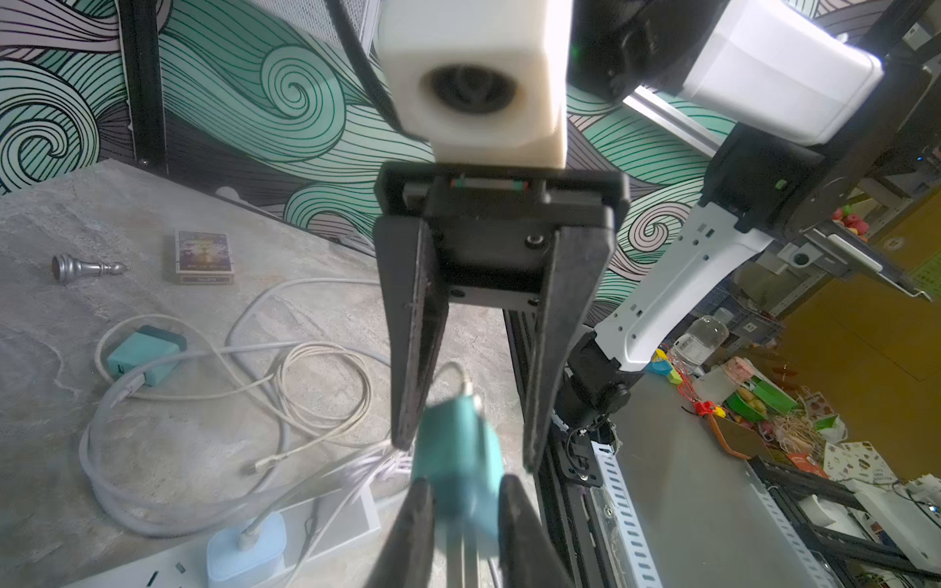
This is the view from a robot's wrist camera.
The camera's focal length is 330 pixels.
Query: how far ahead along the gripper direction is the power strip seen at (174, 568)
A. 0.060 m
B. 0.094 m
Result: A
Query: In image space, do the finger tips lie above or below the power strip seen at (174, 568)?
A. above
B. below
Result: A
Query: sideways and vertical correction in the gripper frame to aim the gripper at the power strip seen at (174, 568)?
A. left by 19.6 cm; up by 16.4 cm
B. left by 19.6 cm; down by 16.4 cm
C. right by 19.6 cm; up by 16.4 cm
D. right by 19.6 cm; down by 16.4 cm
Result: B
